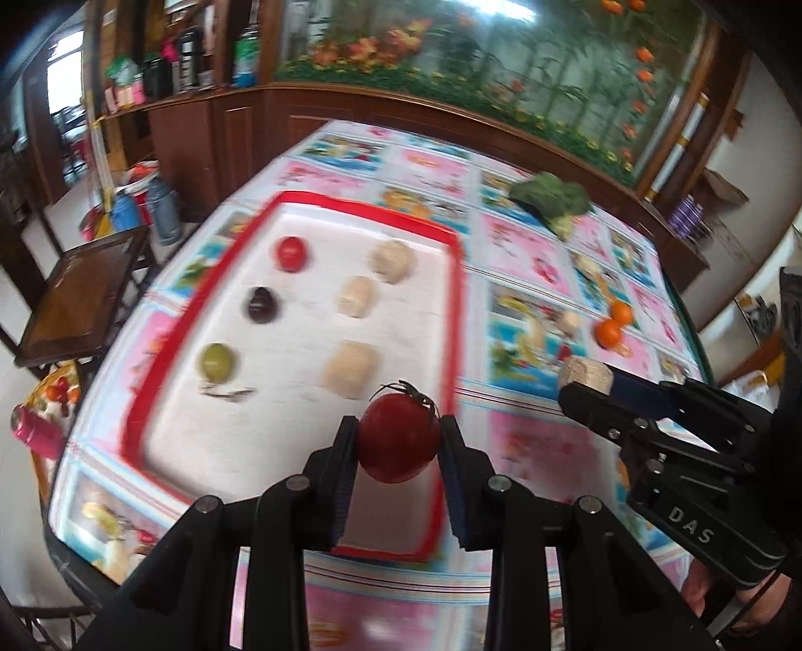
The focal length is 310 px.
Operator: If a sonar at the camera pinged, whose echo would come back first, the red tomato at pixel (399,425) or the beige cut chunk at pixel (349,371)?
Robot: The red tomato
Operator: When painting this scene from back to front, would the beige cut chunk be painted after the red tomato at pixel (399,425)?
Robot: No
